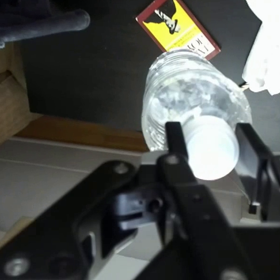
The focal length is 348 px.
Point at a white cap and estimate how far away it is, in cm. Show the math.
Location: (212, 153)
Opposite edges: (206, 115), (218, 178)
Size in the image = √((218 - 206)² + (178 - 115)²) = 64 px
Actual size ≈ 3.1 cm
Depth = focal length × actual size / size in the image = 348 × 3.1 / 64 = 16.9 cm
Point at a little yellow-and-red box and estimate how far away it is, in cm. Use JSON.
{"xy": [178, 21], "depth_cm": 78.4}
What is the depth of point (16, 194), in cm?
128.5
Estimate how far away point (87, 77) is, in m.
0.924
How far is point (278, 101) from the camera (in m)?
0.819
